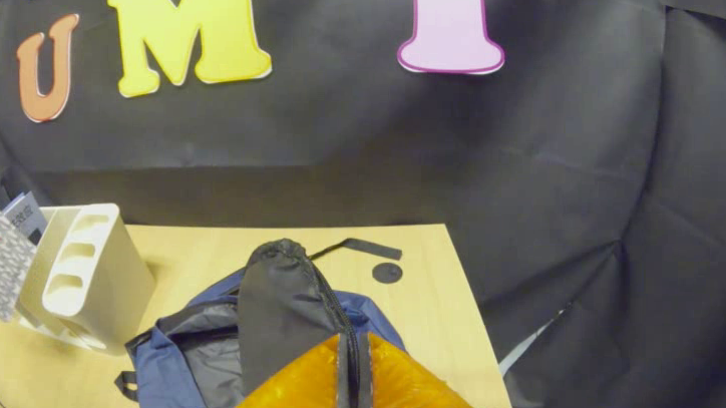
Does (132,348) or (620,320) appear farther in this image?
(620,320)

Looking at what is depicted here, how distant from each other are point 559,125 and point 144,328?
0.86 metres

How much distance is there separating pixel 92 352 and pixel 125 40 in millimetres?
710

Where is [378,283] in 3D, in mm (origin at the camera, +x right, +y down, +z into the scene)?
(29, 162, 584)

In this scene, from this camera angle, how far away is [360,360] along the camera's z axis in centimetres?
11.3

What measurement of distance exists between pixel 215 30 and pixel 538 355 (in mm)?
1161

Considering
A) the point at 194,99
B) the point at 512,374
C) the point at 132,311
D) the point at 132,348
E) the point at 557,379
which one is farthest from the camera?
the point at 512,374

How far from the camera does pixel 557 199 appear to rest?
0.57 meters

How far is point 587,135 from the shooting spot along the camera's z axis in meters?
0.49

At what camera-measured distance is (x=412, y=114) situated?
0.54 m

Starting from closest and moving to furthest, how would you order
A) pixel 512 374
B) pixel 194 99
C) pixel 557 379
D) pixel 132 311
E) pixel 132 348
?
pixel 132 348 → pixel 132 311 → pixel 194 99 → pixel 557 379 → pixel 512 374

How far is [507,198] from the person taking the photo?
1.995ft

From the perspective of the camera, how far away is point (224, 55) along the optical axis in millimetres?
506

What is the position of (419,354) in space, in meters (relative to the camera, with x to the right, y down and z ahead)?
(0.088, 0.254, 0.444)

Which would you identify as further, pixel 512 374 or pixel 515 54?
pixel 512 374

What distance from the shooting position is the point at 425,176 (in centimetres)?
62.5

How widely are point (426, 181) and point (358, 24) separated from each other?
351 mm

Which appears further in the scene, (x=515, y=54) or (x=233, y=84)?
(x=233, y=84)

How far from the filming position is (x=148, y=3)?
1.415ft

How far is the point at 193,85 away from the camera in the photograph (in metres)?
0.54

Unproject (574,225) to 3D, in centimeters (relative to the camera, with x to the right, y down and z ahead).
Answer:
(44.4, 4.3, 59.2)

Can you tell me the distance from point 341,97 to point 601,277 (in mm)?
710

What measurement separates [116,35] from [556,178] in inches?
37.87
